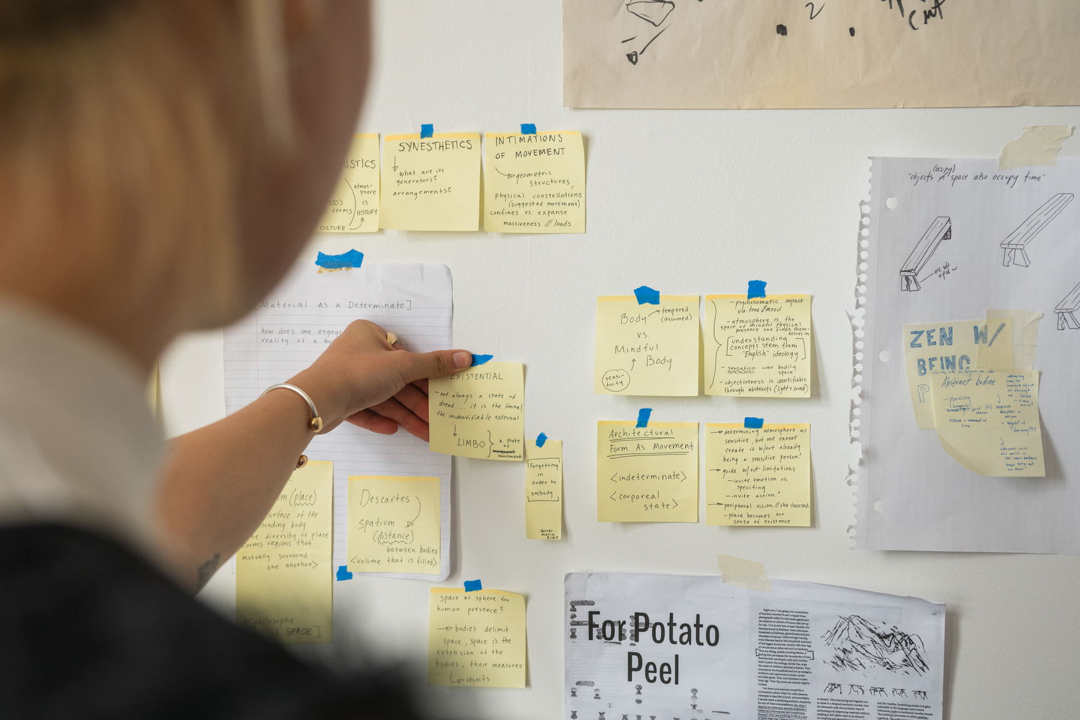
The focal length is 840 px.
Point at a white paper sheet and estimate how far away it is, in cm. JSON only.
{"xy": [749, 651], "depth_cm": 63.3}
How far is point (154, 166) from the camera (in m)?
0.24
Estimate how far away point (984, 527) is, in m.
0.61
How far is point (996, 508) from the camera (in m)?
0.60
